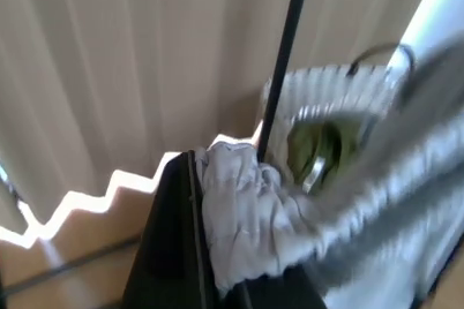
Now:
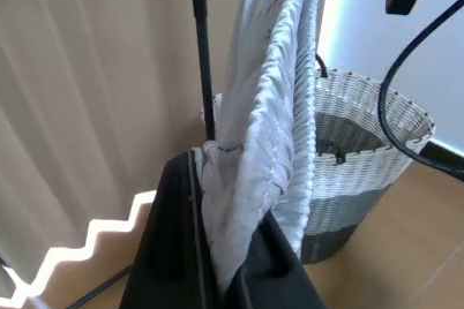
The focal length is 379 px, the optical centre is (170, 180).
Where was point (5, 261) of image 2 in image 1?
[21, 195]
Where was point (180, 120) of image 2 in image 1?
[232, 91]
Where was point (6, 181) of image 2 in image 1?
[36, 119]
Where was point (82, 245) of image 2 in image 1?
[102, 194]
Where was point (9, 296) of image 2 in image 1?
[21, 233]
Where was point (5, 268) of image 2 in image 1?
[20, 203]
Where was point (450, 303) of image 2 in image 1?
out of view
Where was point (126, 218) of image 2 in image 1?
[151, 176]
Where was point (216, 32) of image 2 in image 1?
hidden
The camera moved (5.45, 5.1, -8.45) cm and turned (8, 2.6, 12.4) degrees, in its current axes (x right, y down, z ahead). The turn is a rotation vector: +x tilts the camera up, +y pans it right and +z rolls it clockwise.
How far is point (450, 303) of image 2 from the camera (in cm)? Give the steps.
Match in image 1: out of view, so can't triangulate
Depth ≈ 97.2 cm
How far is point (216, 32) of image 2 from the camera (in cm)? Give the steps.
Match in image 1: hidden, so can't triangulate
Depth ≈ 109.0 cm
